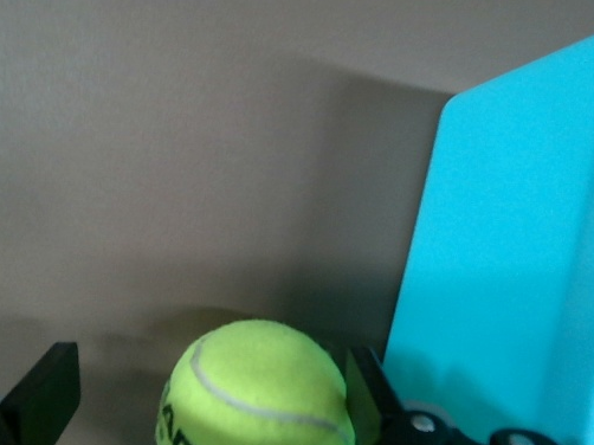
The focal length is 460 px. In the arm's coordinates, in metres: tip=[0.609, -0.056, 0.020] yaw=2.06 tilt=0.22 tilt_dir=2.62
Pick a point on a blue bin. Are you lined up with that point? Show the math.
Blue bin: pixel (510, 260)
Going straight down, the gripper lands at: (216, 356)
Offset right in the picture ≈ 0.084 m
Offset up in the picture ≈ 0.037 m
Picture right, in the arm's axes = (cos(yaw), sin(yaw)) = (cos(2.06), sin(2.06)) = (-0.470, 0.883)
Picture up, in the arm's axes = (-sin(yaw), cos(yaw)) = (-0.883, -0.470)
Move = offset right * picture right + offset up * picture up = 0.084 * (-0.470, 0.883) + 0.037 * (-0.883, -0.470) = (-0.072, 0.057) m
Goal = tip + move = (0.609, -0.056) + (-0.072, 0.057) = (0.537, 0.001) m
Length of the move = sqrt((-0.072)^2 + 0.057^2) = 0.092 m
Lined up (within 0.02 m)? 0.092 >= 0.02, so no
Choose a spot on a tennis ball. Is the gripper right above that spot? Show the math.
Tennis ball: pixel (258, 394)
Going straight down, the gripper lands at: (216, 356)
Offset right in the picture ≈ 0.008 m
Offset up in the picture ≈ 0.000 m
Picture right, in the arm's axes = (cos(yaw), sin(yaw)) = (cos(2.06), sin(2.06)) = (-0.470, 0.883)
Picture up, in the arm's axes = (-sin(yaw), cos(yaw)) = (-0.883, -0.470)
Move = offset right * picture right + offset up * picture up = 0.008 * (-0.470, 0.883) + 0.000 * (-0.883, -0.470) = (-0.004, 0.007) m
Goal = tip + move = (0.609, -0.056) + (-0.004, 0.007) = (0.605, -0.049) m
Length of the move = sqrt((-0.004)^2 + 0.007^2) = 0.008 m
Lined up (within 0.02 m)? 0.008 < 0.02, so yes
